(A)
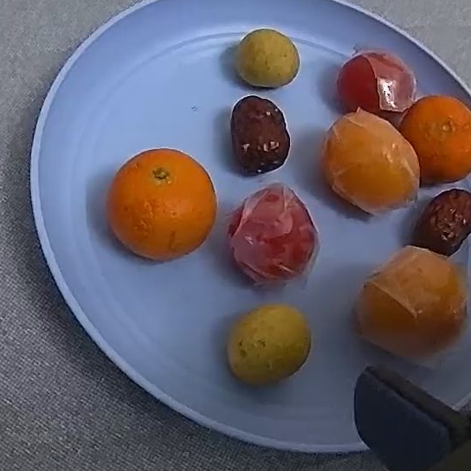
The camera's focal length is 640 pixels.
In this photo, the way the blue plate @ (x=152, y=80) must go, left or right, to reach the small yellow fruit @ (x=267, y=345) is right.
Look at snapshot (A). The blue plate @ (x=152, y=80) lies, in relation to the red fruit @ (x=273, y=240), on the left side of it in the image.
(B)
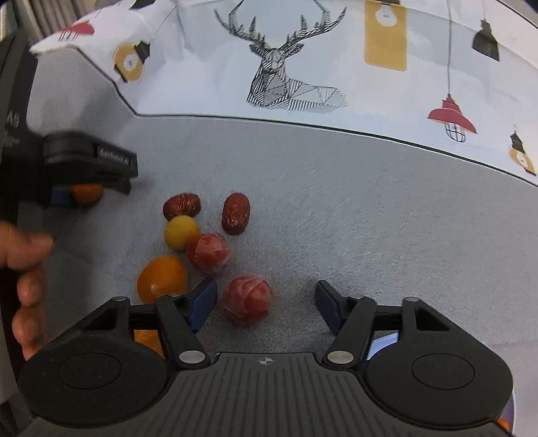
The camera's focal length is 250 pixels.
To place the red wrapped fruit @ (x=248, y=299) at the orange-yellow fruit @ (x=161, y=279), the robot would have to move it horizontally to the left in the image.
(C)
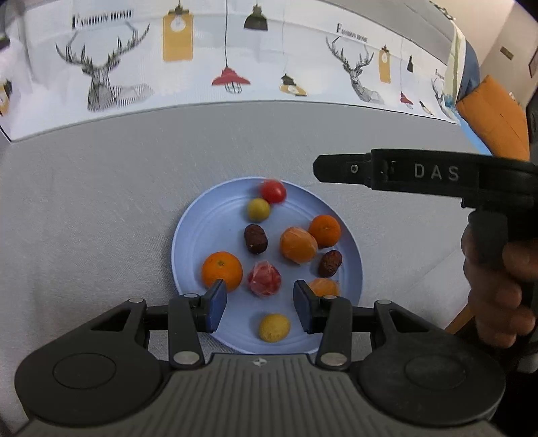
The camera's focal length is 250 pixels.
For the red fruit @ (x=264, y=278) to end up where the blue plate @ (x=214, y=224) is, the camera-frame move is 5.4 centimeters left, 4.9 centimeters up and 4.7 centimeters forward.
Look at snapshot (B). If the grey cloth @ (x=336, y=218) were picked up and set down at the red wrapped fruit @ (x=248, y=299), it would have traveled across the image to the left.
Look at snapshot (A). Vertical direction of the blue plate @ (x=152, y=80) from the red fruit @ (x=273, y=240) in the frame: up
